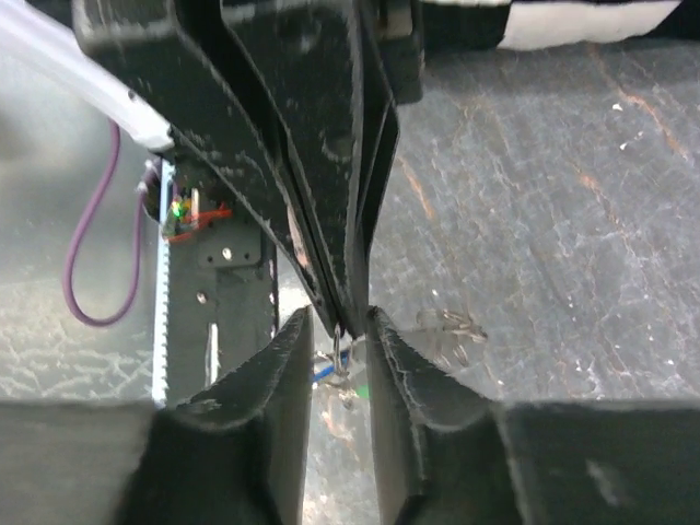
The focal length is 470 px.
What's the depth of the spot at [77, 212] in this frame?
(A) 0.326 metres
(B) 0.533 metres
(B)

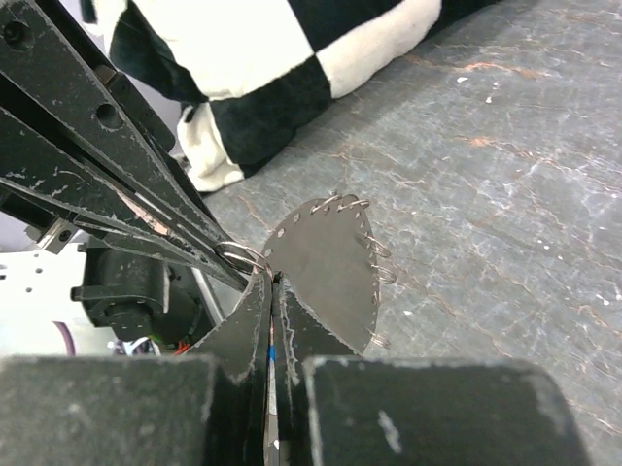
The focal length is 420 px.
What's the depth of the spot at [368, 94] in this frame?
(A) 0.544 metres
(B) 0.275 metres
(A)

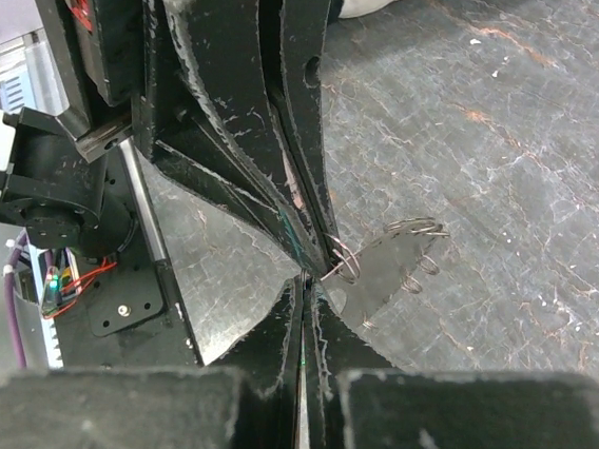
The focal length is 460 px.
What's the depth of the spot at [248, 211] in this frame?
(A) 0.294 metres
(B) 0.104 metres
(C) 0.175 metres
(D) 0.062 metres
(C)

